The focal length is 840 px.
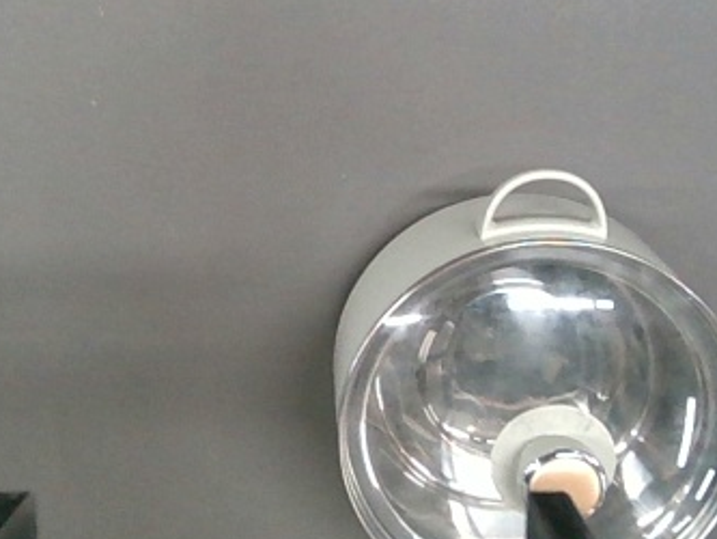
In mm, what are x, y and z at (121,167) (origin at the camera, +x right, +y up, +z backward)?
(-167, 72, -578)

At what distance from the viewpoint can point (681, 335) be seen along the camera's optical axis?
523 mm

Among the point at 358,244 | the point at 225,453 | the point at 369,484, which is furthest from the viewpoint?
the point at 225,453

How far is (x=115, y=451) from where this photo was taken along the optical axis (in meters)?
0.641

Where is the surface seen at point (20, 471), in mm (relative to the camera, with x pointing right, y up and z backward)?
(-264, -157, -644)

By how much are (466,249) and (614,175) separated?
17.0 centimetres

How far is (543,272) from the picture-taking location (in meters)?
0.541

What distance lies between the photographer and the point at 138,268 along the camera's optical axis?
0.600m

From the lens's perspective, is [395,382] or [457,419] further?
[457,419]

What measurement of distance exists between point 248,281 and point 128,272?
88 mm

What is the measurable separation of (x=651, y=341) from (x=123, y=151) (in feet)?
1.247

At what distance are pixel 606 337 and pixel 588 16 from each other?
0.709ft

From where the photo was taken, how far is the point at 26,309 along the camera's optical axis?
60.7 centimetres

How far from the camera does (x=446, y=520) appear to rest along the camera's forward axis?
1.739ft

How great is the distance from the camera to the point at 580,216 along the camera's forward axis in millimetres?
500

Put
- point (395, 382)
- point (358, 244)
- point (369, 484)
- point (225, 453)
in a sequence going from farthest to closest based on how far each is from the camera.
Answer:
point (225, 453), point (358, 244), point (395, 382), point (369, 484)

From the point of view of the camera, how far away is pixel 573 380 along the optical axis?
594 mm

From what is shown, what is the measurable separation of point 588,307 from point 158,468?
0.344 meters

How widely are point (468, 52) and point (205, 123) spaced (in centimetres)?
18.6

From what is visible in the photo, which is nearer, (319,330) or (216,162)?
(216,162)

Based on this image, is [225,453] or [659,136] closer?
[659,136]

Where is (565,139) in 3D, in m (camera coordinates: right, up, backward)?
(0.143, 0.091, -0.580)

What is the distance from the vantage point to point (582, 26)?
559 millimetres
